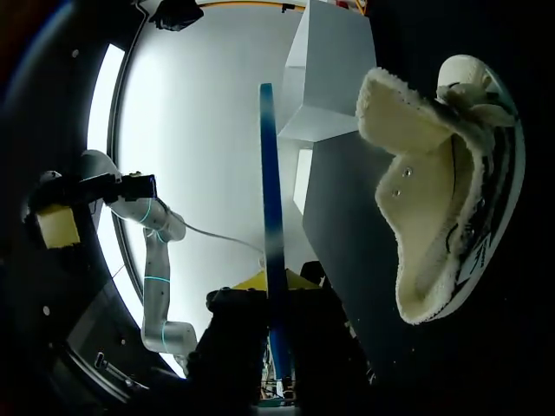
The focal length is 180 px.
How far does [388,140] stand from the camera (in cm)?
10.3

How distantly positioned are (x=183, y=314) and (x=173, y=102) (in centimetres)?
265.6

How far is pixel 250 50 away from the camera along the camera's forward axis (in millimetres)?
1157

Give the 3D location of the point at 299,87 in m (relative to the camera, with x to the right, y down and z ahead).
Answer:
(0.075, -0.417, 0.542)

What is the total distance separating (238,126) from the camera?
4.612 feet

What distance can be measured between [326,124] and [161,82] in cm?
175.2

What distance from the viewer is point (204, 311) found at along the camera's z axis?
6.645 feet

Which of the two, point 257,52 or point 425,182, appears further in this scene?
point 257,52

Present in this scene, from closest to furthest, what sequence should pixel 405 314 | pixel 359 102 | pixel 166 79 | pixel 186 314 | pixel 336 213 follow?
1. pixel 359 102
2. pixel 405 314
3. pixel 336 213
4. pixel 166 79
5. pixel 186 314

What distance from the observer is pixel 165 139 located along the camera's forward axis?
1354mm

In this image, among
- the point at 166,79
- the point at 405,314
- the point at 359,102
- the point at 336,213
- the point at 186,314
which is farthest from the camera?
the point at 186,314

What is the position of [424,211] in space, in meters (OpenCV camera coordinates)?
(0.128, 0.005, 0.122)

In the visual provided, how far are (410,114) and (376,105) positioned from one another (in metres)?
0.027

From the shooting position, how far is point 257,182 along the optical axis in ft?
5.222

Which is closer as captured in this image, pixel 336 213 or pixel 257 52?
pixel 336 213

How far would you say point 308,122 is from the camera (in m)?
0.355

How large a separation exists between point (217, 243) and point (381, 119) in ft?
5.976

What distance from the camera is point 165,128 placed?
4.332 feet

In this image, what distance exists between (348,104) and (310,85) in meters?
0.071

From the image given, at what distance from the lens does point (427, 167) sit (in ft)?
0.358

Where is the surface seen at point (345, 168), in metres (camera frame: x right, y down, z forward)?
(0.155, -0.087, 0.394)

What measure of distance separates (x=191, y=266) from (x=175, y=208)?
2.239ft

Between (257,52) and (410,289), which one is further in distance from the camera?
(257,52)
